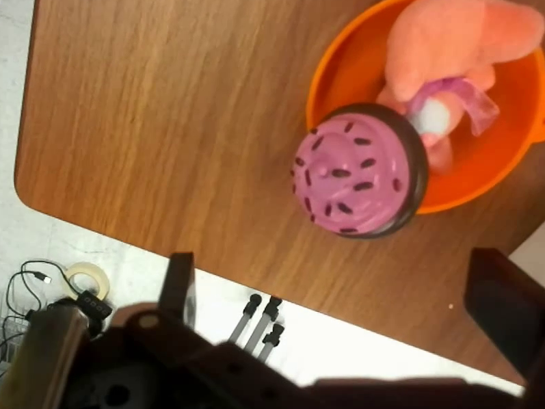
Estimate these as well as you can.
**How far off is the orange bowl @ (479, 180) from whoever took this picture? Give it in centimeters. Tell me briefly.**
The camera sees the orange bowl @ (479, 180) at a depth of 21.1 centimeters.

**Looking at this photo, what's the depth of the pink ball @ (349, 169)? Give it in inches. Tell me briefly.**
The pink ball @ (349, 169) lies at roughly 6.6 inches from the camera.

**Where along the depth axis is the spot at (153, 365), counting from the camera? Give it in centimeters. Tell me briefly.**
The distance from the camera to the spot at (153, 365) is 10.0 centimeters.

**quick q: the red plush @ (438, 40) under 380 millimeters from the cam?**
yes

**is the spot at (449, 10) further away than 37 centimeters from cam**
no

